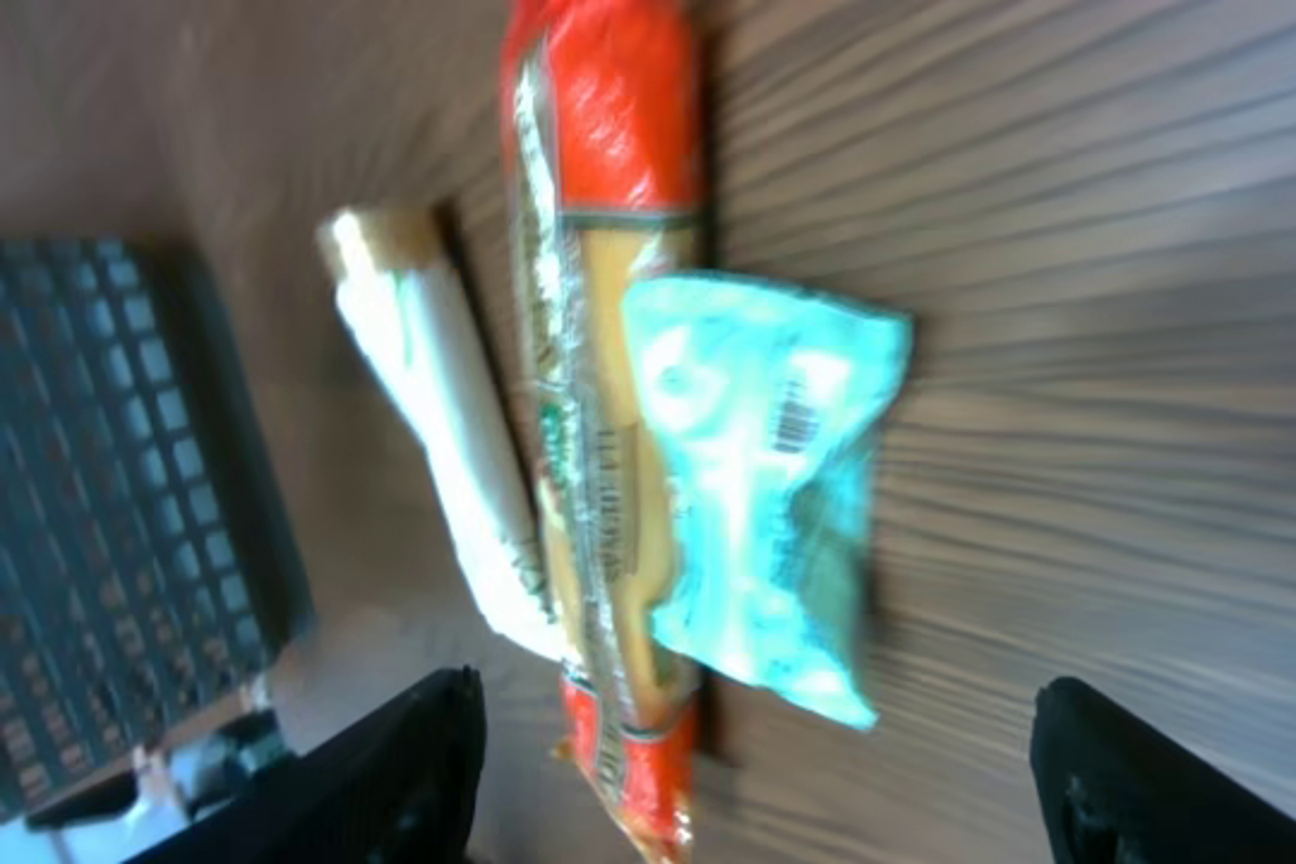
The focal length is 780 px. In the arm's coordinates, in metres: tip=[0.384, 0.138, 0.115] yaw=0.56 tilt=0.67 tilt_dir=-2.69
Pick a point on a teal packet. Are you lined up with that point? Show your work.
Teal packet: pixel (764, 361)
Going straight down, the gripper lands at: (1084, 435)
Gap right in the image ≈ -0.076 m
Gap up in the image ≈ 0.011 m
Image right, in the arm's axes = (cos(yaw), sin(yaw)) = (cos(0.56), sin(0.56)) = (0.847, 0.531)
Image up, in the arm's axes = (-sin(yaw), cos(yaw)) = (-0.531, 0.847)
Move = gap right · image right + gap up · image up = -0.076 · (0.847, 0.531) + 0.011 · (-0.531, 0.847) = (-0.070, -0.031) m
Goal = tip + move = (0.384, 0.138) + (-0.070, -0.031) = (0.314, 0.107) m
Length of the move = √((-0.070)² + (-0.031)²) = 0.077 m
Lined up (within 0.02 m)? 0.077 ≥ 0.02, so no
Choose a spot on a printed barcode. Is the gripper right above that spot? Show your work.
Printed barcode: pixel (798, 418)
Going straight down, the gripper lands at: (1084, 435)
Gap right in the image ≈ -0.064 m
Gap up in the image ≈ -0.002 m
Image right, in the arm's axes = (cos(yaw), sin(yaw)) = (cos(0.56), sin(0.56)) = (0.847, 0.531)
Image up, in the arm's axes = (-sin(yaw), cos(yaw)) = (-0.531, 0.847)
Move = gap right · image right + gap up · image up = -0.064 · (0.847, 0.531) + (-0.002) · (-0.531, 0.847) = (-0.053, -0.036) m
Goal = tip + move = (0.384, 0.138) + (-0.053, -0.036) = (0.331, 0.102) m
Length of the move = √((-0.053)² + (-0.036)²) = 0.064 m
Lined up (within 0.02 m)? 0.064 ≥ 0.02, so no
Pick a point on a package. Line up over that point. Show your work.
Package: pixel (402, 303)
Going straight down, the gripper lands at: (1084, 435)
Gap right in the image ≈ -0.259 m
Gap up in the image ≈ 0.003 m
Image right, in the arm's axes = (cos(yaw), sin(yaw)) = (cos(0.56), sin(0.56)) = (0.847, 0.531)
Image up, in the arm's axes = (-sin(yaw), cos(yaw)) = (-0.531, 0.847)
Move = gap right · image right + gap up · image up = -0.259 · (0.847, 0.531) + 0.003 · (-0.531, 0.847) = (-0.221, -0.135) m
Goal = tip + move = (0.384, 0.138) + (-0.221, -0.135) = (0.163, 0.003) m
Length of the move = √((-0.221)² + (-0.135)²) = 0.259 m
Lined up already (within 0.02 m)? 0.259 ≥ 0.02, so no
